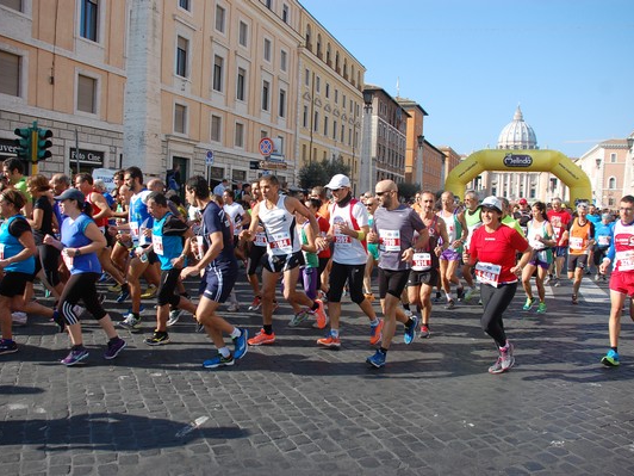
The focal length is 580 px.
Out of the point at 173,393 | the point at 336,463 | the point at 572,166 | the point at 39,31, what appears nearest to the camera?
the point at 336,463

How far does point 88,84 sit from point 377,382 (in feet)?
70.5

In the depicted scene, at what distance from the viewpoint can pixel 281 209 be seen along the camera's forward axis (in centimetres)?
661

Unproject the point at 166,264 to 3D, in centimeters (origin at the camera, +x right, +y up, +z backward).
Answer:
(-164, -28, -626)

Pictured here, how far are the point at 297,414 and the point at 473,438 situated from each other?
4.37ft

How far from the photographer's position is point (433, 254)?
8.43 metres

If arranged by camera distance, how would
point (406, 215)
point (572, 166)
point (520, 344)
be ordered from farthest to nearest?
point (572, 166)
point (520, 344)
point (406, 215)

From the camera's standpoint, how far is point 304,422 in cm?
435

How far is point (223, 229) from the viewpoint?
222 inches

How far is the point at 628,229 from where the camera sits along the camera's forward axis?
282 inches

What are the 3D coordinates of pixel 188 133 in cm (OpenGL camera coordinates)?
(-670, 548, -3019)

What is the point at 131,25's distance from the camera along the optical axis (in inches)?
909

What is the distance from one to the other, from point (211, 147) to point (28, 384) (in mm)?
28219

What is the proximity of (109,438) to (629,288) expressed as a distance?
5735 millimetres

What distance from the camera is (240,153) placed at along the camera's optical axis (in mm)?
35409

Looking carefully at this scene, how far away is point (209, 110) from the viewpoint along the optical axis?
105 ft

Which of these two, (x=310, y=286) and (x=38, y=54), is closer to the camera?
(x=310, y=286)

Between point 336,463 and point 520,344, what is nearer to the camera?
point 336,463

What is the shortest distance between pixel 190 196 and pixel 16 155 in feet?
53.3

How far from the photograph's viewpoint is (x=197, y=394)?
4.90 m

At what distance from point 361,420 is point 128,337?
3495 mm

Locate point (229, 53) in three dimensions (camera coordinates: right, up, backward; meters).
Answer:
(-5.08, 10.71, -33.50)
